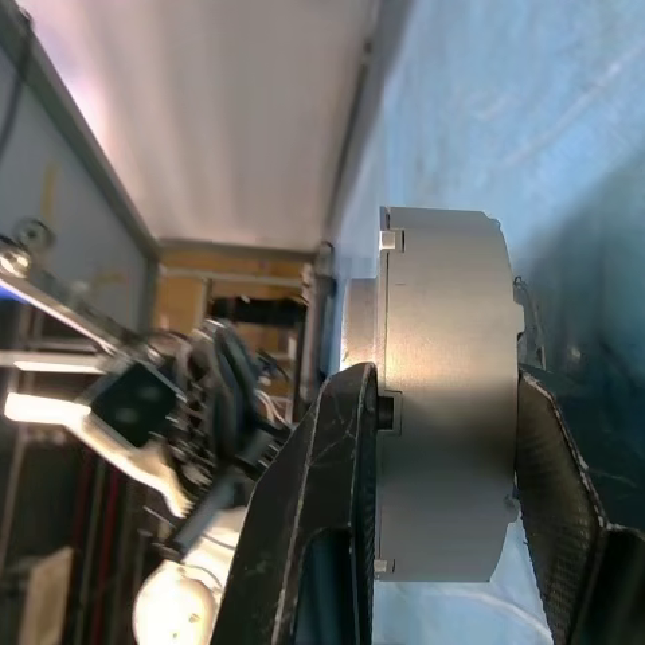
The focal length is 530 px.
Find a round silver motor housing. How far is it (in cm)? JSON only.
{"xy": [440, 321], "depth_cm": 9.1}
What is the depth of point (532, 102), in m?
0.174
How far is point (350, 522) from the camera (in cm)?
6.1
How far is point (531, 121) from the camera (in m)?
0.175
